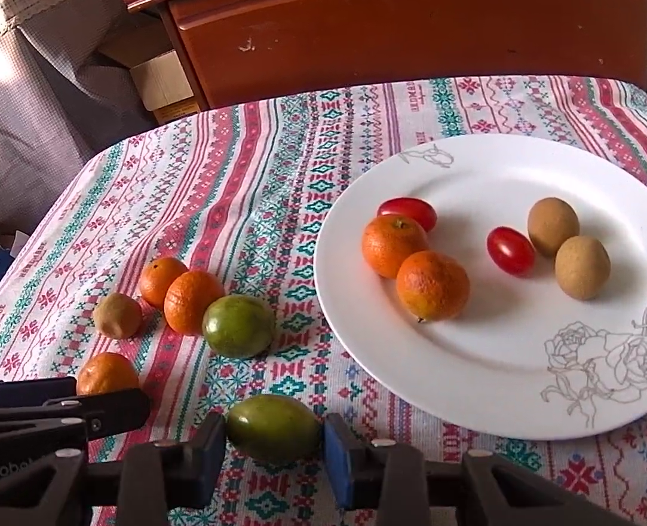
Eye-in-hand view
Out of the oval green fruit at x=275, y=427 and the white plate at x=517, y=186, which is closer in?
the oval green fruit
Of the two, the spot at pixel x=21, y=390 and the spot at pixel x=461, y=234, which is closest to the camera?
the spot at pixel x=21, y=390
dist the oval green fruit at x=275, y=427 to the white plate at x=517, y=186 in centimetres?
19.9 cm
Compute the depth of the spot at pixel x=399, y=459 in camera coordinates. (in centimetres)
8.6 cm
Any idea how far the spot at pixel x=442, y=191 is from the spot at pixel x=364, y=345 in centimetres?
11.9 cm
Depth to the spot at pixel x=442, y=191, please. (in centimetres)
25.3 cm
Guess how far the spot at pixel x=364, y=345 is from the lens. (in centimetres)
17.7 cm
How far does the spot at pixel x=514, y=192 lie from the point of view of this shot in centimetres?
24.3 cm
